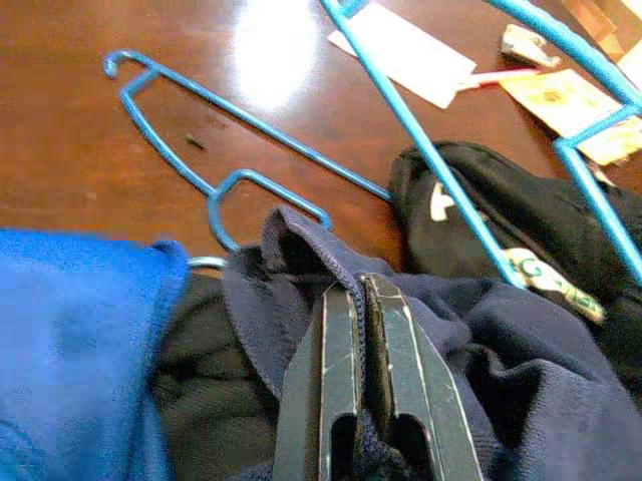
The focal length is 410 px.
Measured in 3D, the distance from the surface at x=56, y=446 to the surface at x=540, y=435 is 0.12 m.
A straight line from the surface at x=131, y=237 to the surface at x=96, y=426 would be 0.14 m long.
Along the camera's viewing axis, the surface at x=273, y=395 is 0.11 m out.
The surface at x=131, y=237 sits 0.23 m from the camera.
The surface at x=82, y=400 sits 0.11 m from the camera.
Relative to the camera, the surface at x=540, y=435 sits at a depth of 0.09 m.
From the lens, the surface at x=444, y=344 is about 0.12 m away.
